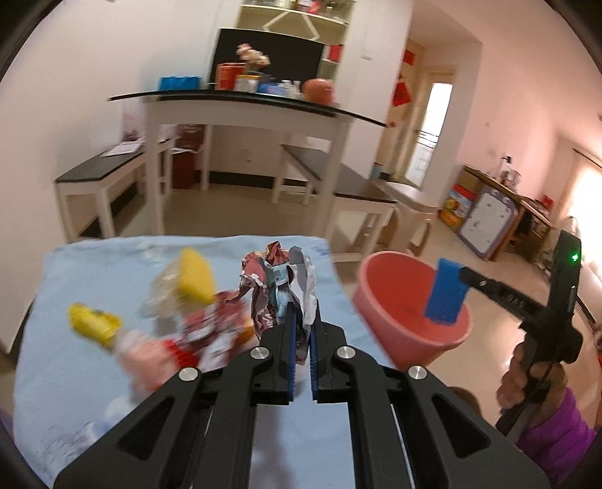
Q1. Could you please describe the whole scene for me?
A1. A black gripper holds a crumpled, shiny wrapper above a light blue cloth scattered with colourful wrappers and other items. To the right, a hand in a purple sleeve holds another black gripper with a blue object in its jaws, near a pink bucket. Behind them is a room with a tall dark-topped table, benches and a tiled floor.

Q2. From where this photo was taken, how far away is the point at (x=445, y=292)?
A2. 0.249 meters.

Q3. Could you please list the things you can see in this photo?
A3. I can see two black grippers, crumpled wrappers, a light blue cloth, a pink bucket, a blue object, a hand in a purple sleeve, a tall table and benches.

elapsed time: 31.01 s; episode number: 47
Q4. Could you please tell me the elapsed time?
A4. The elapsed time is 31.01 s.

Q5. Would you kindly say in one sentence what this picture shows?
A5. The picture shows two black grippers in a home-like room, one holding a crumpled wrapper over a blue cloth and the other holding a blue object beside a pink bucket.

